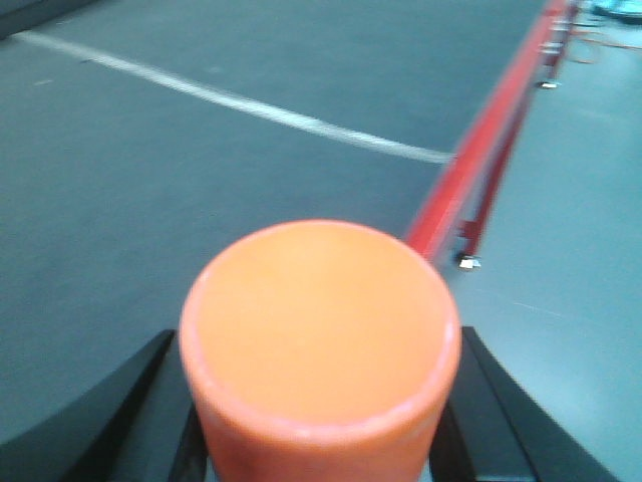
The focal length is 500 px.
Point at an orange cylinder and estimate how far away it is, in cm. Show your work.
Position in the image: (319, 321)
Opposite edges: (181, 350), (459, 350)
Apparent span = 459 - 181 = 278 px
Physical span ≈ 4.7 cm
Depth = focal length * physical span / apparent span = 500 * 4.7 / 278 = 8.5 cm
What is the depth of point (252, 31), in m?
0.943
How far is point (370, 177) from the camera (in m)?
0.611
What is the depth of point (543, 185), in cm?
224.8
